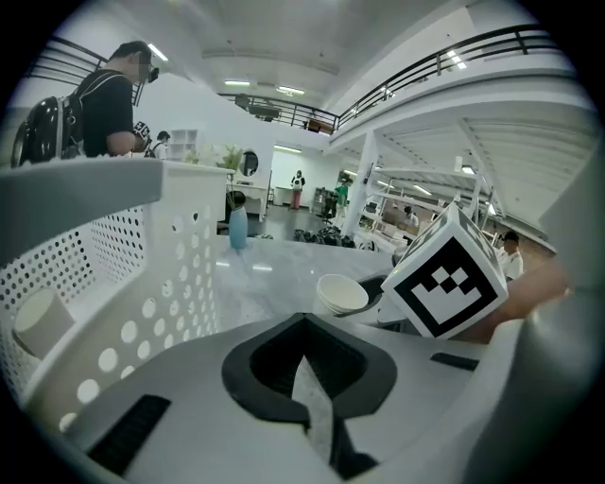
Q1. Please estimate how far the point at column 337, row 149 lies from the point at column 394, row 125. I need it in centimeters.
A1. 232.8 cm

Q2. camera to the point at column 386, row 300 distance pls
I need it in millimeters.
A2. 124 mm

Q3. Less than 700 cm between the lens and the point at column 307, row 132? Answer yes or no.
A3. yes

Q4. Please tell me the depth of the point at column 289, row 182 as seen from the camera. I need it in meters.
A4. 4.561 m

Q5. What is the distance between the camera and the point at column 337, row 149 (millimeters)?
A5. 3796 mm

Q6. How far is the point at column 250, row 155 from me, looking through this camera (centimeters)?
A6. 272.2 cm

